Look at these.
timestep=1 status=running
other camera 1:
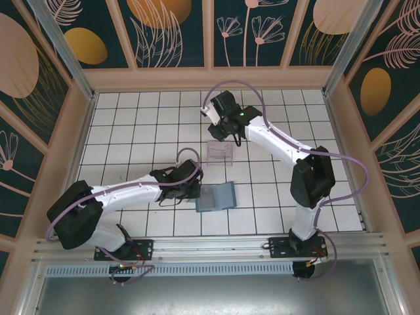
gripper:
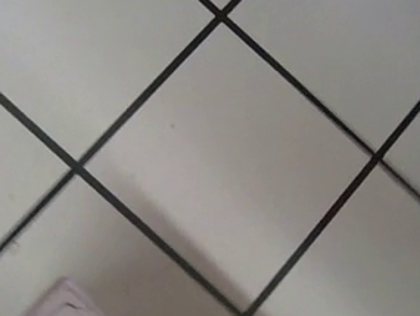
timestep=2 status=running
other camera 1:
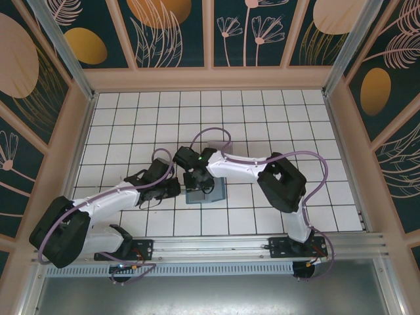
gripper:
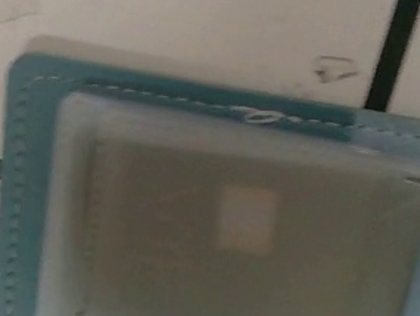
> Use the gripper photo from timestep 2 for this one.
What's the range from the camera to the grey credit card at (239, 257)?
10 cm
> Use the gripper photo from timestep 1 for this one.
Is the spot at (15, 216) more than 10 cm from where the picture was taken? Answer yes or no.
yes
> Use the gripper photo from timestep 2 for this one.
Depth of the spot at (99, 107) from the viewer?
10 cm
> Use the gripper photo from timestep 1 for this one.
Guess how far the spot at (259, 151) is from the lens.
27 cm
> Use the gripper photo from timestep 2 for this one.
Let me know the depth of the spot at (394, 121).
10 cm
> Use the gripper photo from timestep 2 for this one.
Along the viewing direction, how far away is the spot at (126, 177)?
10 cm
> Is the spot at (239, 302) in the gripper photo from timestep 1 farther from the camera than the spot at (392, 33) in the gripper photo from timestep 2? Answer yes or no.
yes
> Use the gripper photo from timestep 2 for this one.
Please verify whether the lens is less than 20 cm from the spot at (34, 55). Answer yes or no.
yes
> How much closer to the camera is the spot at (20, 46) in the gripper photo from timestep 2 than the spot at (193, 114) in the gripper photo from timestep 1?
17 cm
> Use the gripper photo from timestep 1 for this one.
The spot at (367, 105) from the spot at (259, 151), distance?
6 cm
